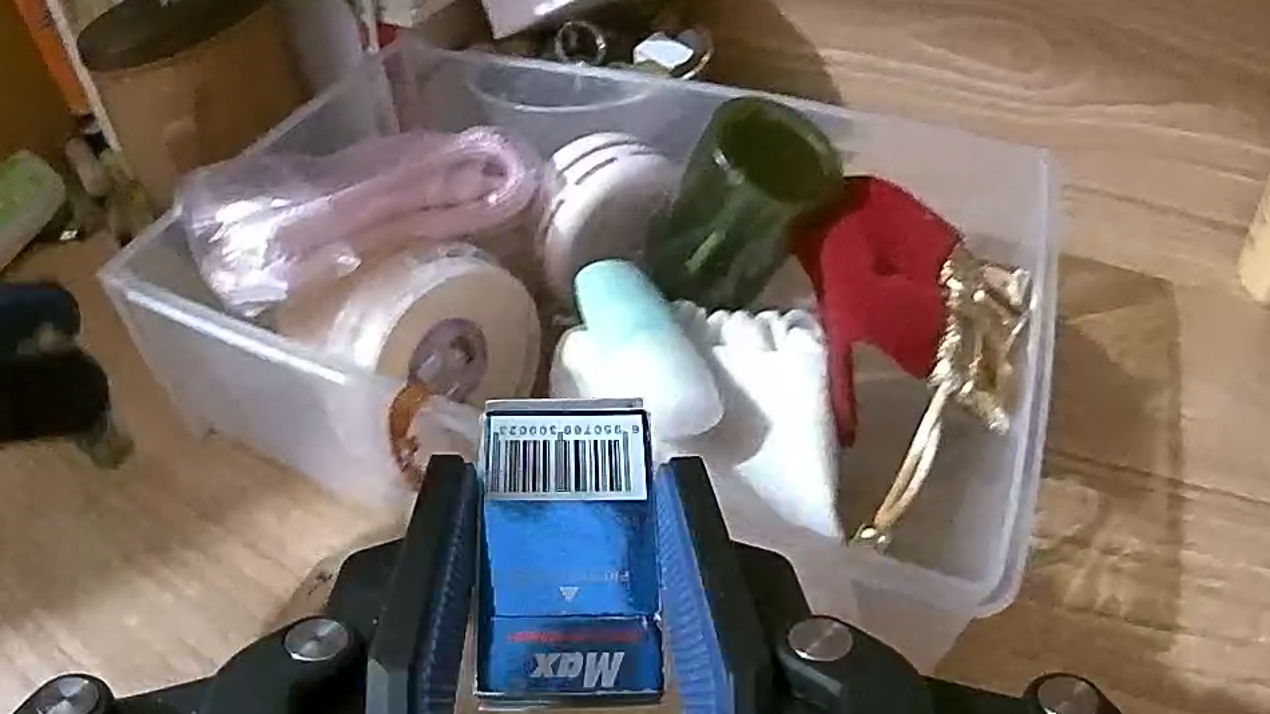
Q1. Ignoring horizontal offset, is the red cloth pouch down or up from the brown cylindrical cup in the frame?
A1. down

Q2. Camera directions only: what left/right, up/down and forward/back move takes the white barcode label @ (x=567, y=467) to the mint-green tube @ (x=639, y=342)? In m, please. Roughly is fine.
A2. 0.02 to the right, then 0.01 up, then 0.08 forward

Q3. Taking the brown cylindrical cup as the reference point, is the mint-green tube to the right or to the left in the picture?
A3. right

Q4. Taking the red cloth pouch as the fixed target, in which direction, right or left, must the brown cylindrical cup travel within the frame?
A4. right

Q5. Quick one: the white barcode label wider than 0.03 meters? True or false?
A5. false

